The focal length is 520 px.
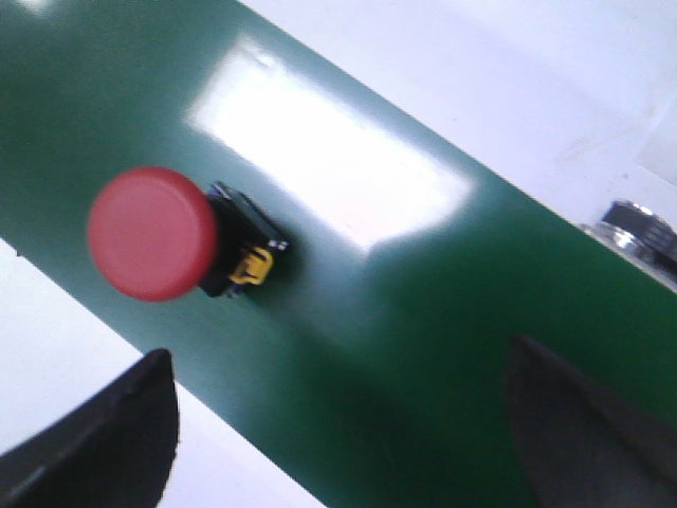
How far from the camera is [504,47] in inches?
10.65

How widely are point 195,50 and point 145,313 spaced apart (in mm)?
113

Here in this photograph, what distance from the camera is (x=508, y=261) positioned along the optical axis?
199 mm

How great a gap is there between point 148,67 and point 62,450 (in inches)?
7.32

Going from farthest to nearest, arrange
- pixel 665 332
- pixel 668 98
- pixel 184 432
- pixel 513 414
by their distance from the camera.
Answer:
pixel 184 432 → pixel 668 98 → pixel 665 332 → pixel 513 414

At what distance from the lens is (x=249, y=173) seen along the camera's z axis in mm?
216

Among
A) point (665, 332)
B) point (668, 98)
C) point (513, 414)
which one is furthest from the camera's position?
point (668, 98)

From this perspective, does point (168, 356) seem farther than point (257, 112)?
No

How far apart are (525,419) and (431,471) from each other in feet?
0.365

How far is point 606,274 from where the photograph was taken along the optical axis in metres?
0.193

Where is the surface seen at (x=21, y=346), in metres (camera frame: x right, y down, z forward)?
(-0.182, 0.061, 0.305)

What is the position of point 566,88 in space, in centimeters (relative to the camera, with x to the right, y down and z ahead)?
(11.7, -7.8, 26.6)

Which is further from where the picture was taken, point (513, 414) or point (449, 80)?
point (449, 80)

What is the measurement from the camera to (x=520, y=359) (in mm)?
103

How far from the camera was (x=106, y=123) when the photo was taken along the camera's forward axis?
0.741 ft

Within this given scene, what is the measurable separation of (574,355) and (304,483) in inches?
4.55

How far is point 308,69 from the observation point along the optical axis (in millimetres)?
213

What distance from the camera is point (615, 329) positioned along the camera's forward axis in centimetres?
19.3

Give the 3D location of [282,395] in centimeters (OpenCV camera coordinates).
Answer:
(-2.1, 6.2, 21.1)

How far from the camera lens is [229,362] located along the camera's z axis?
0.704ft

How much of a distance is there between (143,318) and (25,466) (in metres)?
0.154

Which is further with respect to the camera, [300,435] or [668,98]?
[668,98]

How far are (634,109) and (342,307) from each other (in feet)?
0.591
